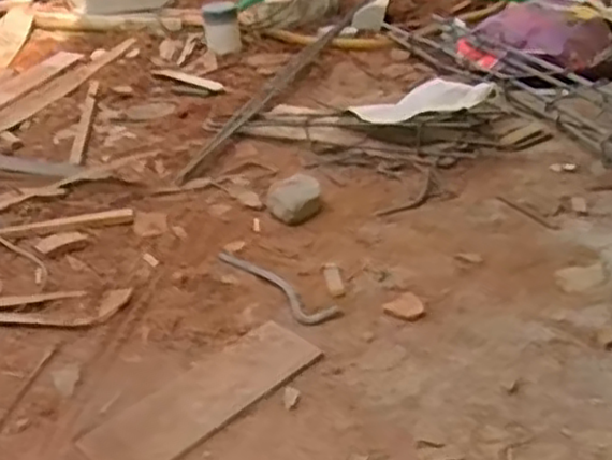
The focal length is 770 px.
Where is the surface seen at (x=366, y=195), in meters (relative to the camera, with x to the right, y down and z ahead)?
(0.104, -0.060, 1.324)

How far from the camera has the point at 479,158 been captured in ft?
4.631

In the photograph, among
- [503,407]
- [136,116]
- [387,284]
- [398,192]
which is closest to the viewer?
[503,407]

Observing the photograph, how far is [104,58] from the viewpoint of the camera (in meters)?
2.069

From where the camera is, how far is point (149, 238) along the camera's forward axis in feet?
3.904

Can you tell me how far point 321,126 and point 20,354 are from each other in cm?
77.7

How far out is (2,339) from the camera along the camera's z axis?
0.992 metres

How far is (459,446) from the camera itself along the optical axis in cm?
81.4

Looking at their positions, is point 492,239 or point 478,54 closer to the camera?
point 492,239

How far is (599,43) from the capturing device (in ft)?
5.603

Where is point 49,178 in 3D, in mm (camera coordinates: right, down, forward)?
(-456, -91, 1356)

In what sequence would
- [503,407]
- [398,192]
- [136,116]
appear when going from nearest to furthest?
1. [503,407]
2. [398,192]
3. [136,116]

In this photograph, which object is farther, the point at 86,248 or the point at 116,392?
the point at 86,248

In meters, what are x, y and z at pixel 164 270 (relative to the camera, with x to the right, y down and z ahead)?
(-0.206, 0.059, 1.112)

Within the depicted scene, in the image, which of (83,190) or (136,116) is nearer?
(83,190)

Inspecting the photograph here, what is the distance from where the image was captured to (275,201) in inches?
48.84

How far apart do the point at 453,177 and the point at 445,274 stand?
308mm

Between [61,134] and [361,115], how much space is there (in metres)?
0.630

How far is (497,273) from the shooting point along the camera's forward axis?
3.548 feet

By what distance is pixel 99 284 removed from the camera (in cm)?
108.5

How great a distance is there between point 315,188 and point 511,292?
1.254ft

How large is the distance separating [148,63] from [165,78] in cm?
13.6

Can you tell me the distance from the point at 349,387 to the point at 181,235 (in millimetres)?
428
